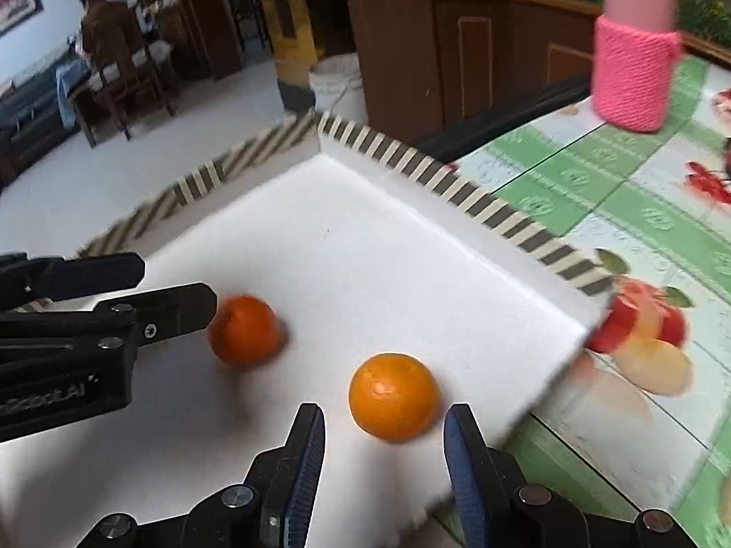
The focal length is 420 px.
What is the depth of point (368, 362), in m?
0.158
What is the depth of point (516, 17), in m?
0.995
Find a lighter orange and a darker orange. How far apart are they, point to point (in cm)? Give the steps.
Lighter orange: pixel (394, 396), depth ≈ 14.6 cm
Darker orange: pixel (242, 329), depth ≈ 17.4 cm
Gap in the image plane ≈ 6.8 cm
Depth gap = 17.4 - 14.6 = 2.8 cm
Distance = sqrt(gap in the image plane^2 + depth gap^2) = sqrt(6.8^2 + 2.8^2) = 7.4 cm
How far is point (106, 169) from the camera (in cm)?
221.0
